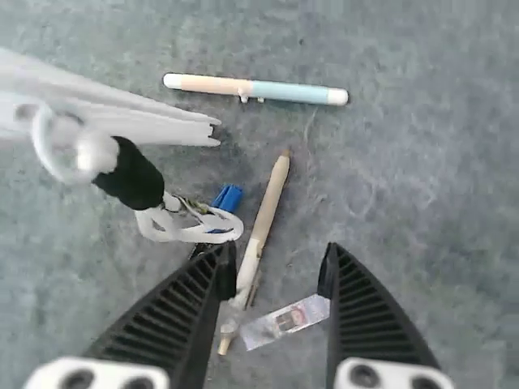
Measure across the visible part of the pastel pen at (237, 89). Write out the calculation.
Real size ≈ 14.7 cm
Edges: (163, 83), (348, 99)
Apparent size = √((348 - 163)² + (99 - 83)²) = 186 px
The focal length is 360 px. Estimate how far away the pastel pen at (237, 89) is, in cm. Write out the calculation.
Distance from the camera = focal length × real size / apparent size = 360 × 14.7 / 186 = 28.5 cm
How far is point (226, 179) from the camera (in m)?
0.269
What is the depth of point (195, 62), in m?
0.305
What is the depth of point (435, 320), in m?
0.226
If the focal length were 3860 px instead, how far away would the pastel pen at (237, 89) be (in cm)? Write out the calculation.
Distance from the camera = focal length × real size / apparent size = 3860 × 14.7 / 186 = 305.1 cm
